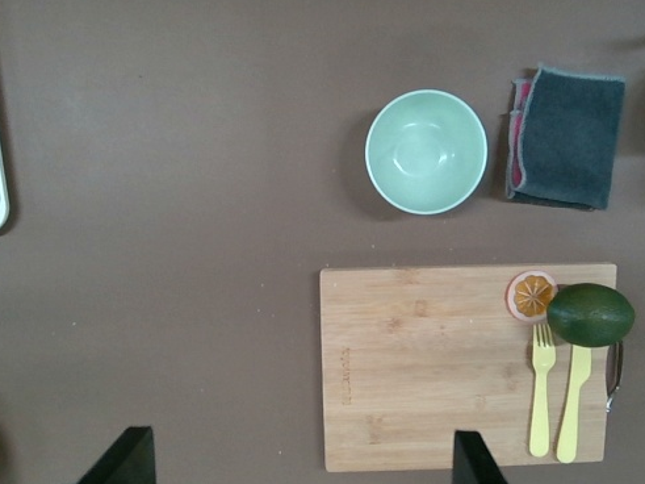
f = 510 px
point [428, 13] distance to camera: 52.8 centimetres
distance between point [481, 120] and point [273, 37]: 23.5 centimetres
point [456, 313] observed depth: 55.2 centimetres
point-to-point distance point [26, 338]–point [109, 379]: 10.2 centimetres
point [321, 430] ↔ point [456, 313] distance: 20.8 centimetres
